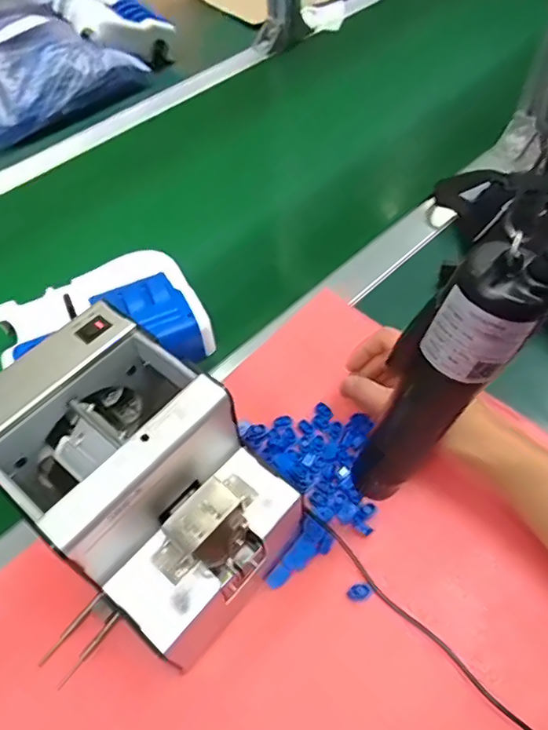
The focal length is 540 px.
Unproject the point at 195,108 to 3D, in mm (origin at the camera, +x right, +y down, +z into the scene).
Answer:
(-185, -606, 1279)

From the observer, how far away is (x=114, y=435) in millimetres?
319

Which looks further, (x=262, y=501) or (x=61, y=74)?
(x=61, y=74)

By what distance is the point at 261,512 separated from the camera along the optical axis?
0.343 m

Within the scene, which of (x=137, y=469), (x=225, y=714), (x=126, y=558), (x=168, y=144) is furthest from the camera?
(x=168, y=144)

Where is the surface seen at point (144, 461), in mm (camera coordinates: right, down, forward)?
(-71, 53, 296)

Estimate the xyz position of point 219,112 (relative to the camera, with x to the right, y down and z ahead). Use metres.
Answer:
(-0.131, -0.605, 1.297)

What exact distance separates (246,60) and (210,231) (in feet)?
2.079

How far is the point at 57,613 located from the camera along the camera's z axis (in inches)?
15.16

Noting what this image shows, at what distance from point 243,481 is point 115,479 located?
91mm

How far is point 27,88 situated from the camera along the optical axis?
745 millimetres

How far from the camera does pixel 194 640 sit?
377 millimetres

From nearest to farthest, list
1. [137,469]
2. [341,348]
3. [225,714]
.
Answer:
[137,469] → [225,714] → [341,348]

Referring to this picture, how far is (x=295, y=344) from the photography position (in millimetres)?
491

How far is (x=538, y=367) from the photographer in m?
0.517

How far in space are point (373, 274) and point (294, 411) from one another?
23.0cm

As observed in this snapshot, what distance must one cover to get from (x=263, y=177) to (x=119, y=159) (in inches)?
14.29

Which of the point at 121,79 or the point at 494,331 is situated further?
the point at 121,79

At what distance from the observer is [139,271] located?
53.4cm

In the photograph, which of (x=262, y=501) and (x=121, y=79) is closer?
(x=262, y=501)

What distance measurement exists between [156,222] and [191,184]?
0.464ft

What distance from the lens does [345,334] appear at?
0.473 metres

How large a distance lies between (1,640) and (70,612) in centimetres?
4.5
